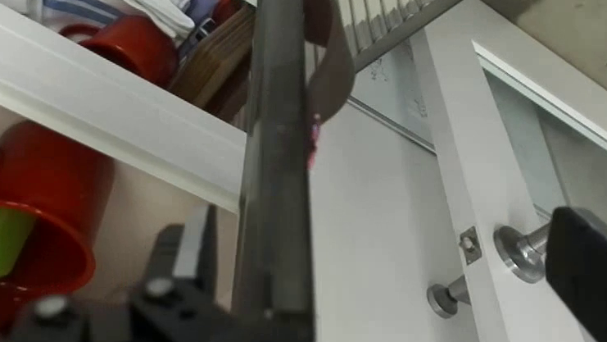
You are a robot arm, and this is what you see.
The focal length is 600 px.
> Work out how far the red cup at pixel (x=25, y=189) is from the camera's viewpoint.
0.323 meters
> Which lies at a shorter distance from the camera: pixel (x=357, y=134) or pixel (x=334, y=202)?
Pixel (x=334, y=202)
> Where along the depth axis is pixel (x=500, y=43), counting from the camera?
1.595 meters
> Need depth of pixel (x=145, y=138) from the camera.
0.340 meters
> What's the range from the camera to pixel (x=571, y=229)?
0.150 meters
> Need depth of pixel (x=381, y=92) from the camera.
1.342 meters
